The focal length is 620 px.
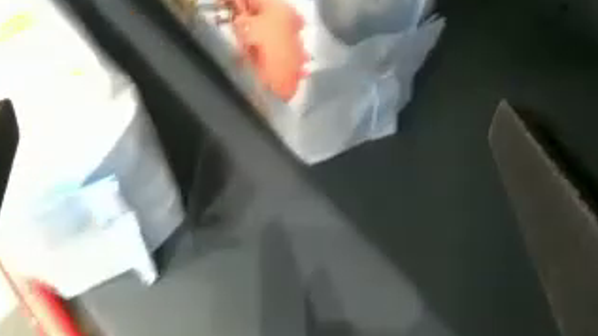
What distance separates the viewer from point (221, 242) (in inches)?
11.78

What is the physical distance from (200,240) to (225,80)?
9.1 centimetres

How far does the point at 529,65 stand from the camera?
34.4 cm

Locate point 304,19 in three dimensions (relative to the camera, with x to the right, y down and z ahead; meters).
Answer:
(0.001, -0.054, 0.227)

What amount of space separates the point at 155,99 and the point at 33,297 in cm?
12.1

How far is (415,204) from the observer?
309 millimetres

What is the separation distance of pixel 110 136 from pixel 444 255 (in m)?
0.168

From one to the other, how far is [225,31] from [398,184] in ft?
0.369

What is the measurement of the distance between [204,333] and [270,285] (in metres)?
0.037

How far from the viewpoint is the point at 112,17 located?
35.2cm

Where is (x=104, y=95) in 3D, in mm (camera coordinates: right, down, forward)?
(-69, -26, 212)

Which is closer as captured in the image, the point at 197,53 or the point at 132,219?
the point at 132,219

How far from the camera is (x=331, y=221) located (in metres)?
0.304

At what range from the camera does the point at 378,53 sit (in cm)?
23.4

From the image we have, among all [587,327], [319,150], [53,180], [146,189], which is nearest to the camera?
[587,327]

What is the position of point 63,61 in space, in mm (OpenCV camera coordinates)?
(-87, -39, 218)

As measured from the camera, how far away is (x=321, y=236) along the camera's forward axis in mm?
301

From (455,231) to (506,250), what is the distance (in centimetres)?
2.3

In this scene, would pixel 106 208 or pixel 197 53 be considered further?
pixel 197 53

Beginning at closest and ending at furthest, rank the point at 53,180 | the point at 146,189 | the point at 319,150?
the point at 53,180 < the point at 146,189 < the point at 319,150

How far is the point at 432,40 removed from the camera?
0.243 metres

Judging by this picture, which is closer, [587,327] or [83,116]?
[587,327]

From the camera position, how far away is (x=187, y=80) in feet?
1.098
